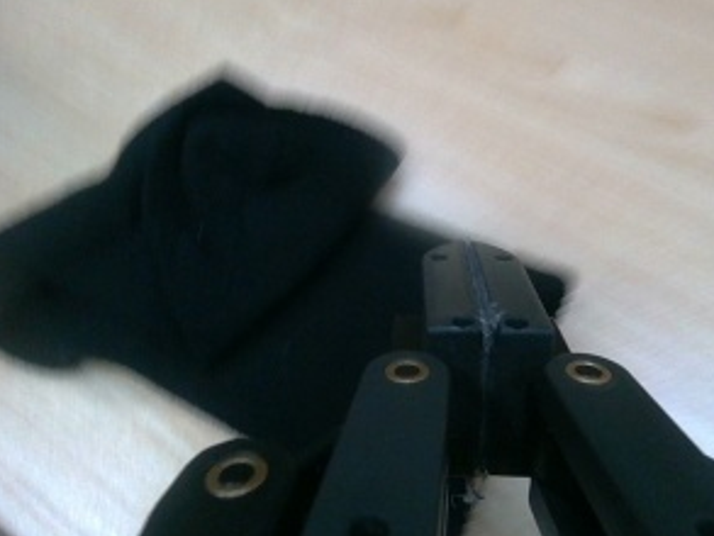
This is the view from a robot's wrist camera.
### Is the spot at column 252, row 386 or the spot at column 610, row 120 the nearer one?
the spot at column 252, row 386

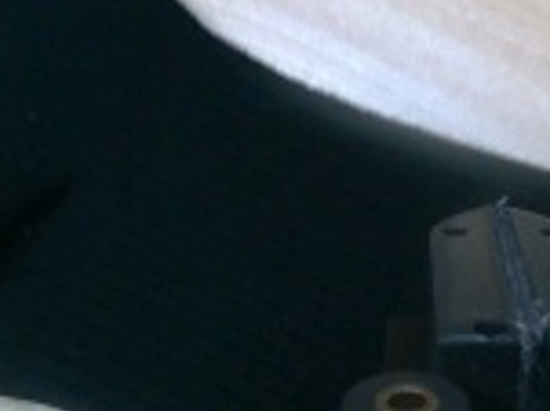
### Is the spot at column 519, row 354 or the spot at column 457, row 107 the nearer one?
the spot at column 519, row 354

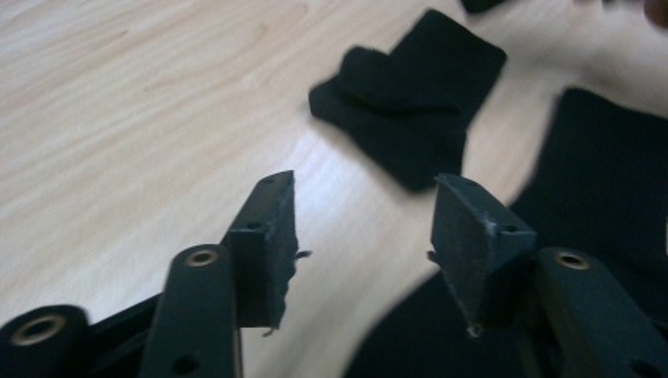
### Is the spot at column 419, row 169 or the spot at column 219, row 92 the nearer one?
the spot at column 419, row 169

